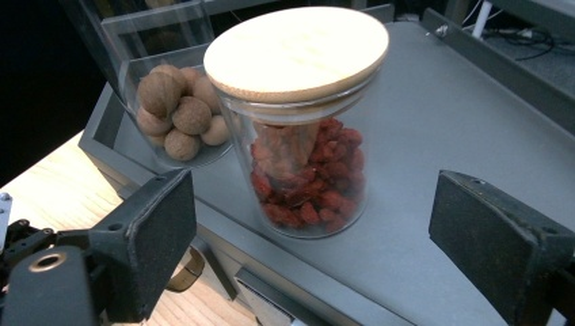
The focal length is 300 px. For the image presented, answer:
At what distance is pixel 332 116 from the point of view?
0.096 m

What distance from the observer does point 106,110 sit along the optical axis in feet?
0.725

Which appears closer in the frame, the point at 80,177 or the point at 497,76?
the point at 497,76

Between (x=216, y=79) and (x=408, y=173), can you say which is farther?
(x=408, y=173)

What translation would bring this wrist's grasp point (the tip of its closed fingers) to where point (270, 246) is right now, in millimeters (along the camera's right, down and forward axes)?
(-16, 29, 12)

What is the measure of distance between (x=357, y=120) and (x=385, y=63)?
0.562ft

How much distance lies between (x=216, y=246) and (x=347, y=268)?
0.066 meters

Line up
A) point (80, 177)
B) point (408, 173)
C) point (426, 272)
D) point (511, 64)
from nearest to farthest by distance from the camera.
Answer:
point (426, 272) < point (408, 173) < point (511, 64) < point (80, 177)

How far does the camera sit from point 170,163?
19.2cm

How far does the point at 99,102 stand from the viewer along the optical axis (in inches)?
8.98

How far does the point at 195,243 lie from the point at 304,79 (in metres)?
0.113

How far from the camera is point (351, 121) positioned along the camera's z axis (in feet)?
0.340

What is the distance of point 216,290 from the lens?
0.773 feet

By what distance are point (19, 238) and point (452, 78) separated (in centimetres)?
39.3

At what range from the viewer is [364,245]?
0.141 meters

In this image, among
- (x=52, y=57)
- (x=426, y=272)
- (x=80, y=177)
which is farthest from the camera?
(x=52, y=57)

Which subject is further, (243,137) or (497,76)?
(497,76)

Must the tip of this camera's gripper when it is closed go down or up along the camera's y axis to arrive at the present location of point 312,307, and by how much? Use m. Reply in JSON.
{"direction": "down", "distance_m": 0.053}

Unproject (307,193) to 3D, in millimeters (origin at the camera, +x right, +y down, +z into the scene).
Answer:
(8, 13, 124)

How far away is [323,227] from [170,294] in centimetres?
20.1

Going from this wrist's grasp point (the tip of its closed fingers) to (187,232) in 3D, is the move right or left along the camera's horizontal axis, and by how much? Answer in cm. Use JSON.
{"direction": "left", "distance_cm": 3.9}

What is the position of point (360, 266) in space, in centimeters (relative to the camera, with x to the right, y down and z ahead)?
(3.3, 4.7, 13.4)

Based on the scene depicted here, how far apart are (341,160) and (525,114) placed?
0.505 ft

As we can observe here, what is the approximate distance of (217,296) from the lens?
263 millimetres

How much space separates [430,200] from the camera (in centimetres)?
15.3

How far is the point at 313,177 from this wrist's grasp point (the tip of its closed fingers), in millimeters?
5

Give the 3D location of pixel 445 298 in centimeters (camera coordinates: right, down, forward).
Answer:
(6.5, 5.6, 12.0)
